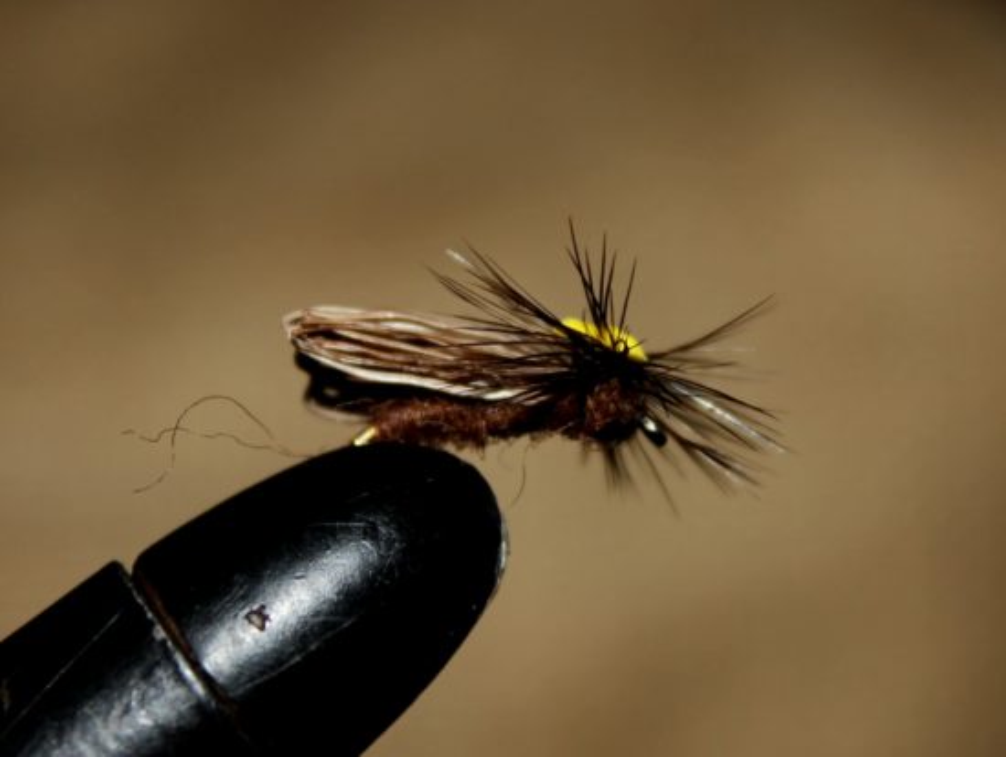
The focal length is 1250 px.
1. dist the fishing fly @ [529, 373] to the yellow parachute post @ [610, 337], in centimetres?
0.3 centimetres.
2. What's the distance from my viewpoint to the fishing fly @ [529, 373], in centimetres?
3.8 centimetres.
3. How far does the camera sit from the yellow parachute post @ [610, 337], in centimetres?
3.8 centimetres.
